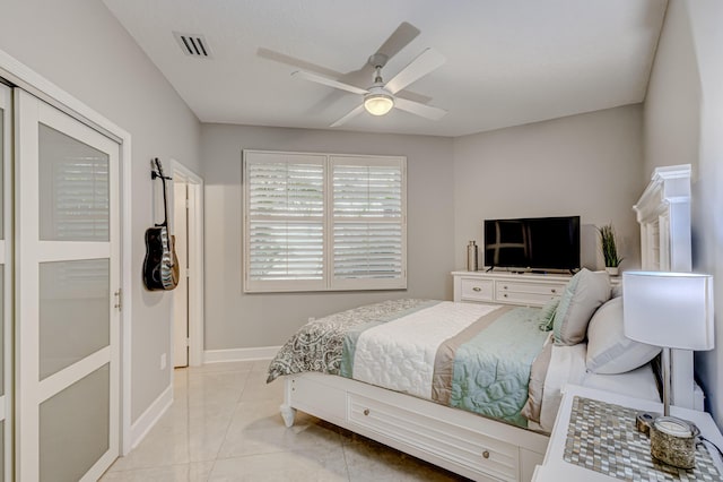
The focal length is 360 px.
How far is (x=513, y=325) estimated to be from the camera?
247 cm

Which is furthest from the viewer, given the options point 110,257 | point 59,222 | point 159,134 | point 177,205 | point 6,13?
point 177,205

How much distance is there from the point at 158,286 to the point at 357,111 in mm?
2057

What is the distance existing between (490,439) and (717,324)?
1.07 meters

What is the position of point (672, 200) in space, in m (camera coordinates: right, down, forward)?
(1.30, -0.17, 1.49)

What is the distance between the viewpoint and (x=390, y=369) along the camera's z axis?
2096mm

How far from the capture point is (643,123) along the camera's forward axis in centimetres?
349

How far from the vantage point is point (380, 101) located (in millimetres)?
2594

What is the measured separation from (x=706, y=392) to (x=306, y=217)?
3.60m

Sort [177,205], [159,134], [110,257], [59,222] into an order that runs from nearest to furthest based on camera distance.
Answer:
1. [59,222]
2. [110,257]
3. [159,134]
4. [177,205]

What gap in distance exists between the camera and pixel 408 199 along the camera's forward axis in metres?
4.57

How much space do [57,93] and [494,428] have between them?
2632 millimetres

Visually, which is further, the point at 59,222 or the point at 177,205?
the point at 177,205

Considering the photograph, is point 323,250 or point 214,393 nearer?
point 214,393

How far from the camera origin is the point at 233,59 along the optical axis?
270 centimetres

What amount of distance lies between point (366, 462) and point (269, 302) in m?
2.37

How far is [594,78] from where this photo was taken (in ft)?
9.94

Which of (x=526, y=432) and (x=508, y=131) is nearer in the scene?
(x=526, y=432)

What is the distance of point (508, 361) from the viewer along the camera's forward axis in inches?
70.0

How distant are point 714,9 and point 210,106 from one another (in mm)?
3685

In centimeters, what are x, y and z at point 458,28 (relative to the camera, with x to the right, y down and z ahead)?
(63, -138, 233)

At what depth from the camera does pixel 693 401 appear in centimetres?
137

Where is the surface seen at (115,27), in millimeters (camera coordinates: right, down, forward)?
(-1514, -1312, 2209)
